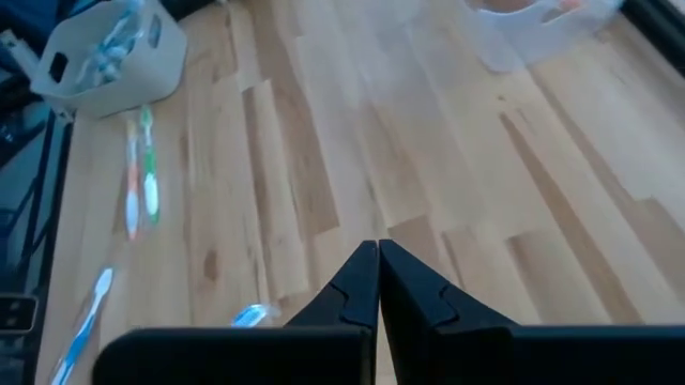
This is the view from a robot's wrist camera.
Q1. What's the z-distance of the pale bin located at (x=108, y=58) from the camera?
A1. 43.2 cm

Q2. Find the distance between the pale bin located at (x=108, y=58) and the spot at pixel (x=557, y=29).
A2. 50.4 cm

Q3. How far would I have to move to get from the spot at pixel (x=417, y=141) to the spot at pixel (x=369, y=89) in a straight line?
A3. 9.1 cm

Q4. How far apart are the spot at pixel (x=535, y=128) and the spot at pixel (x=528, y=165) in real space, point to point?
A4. 3.7 cm

